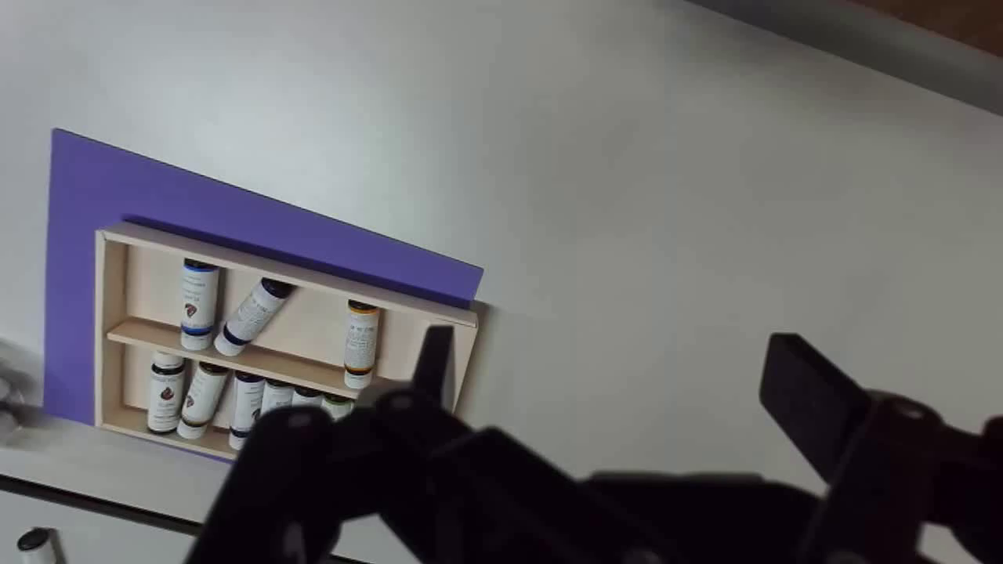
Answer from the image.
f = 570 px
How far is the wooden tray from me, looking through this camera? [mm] 453 millimeters
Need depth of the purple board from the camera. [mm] 433 millimeters
